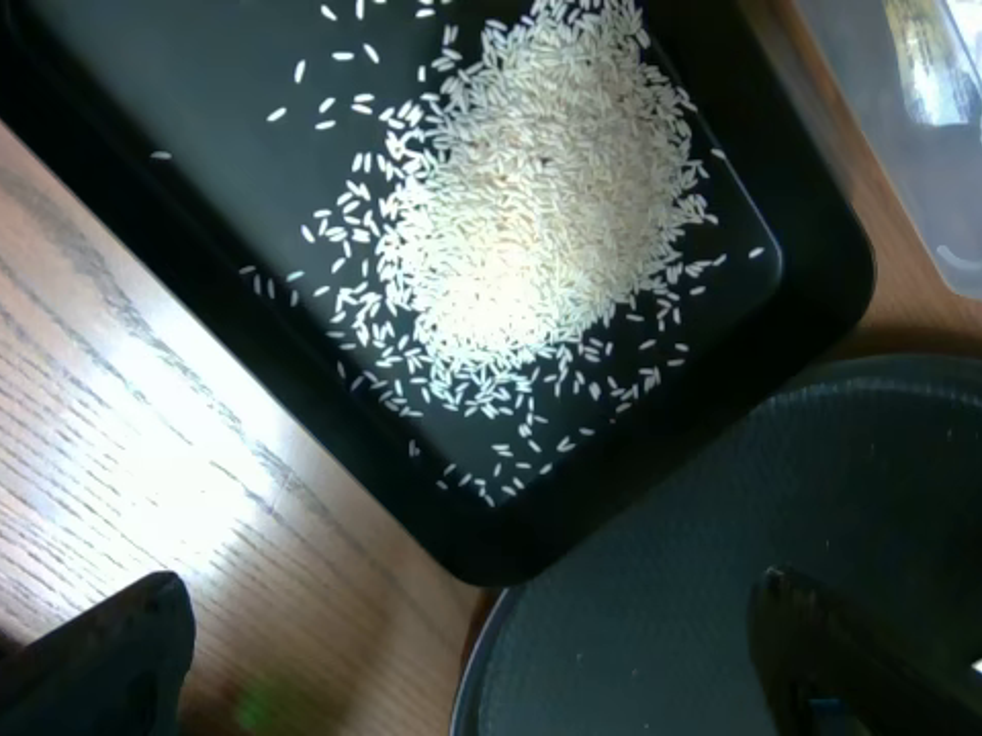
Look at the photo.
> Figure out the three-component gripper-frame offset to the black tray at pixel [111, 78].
119 mm to the left / 63 mm up / 164 mm forward.
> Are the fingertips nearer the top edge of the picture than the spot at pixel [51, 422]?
No.
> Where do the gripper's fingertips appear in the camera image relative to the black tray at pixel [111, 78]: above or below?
Below.
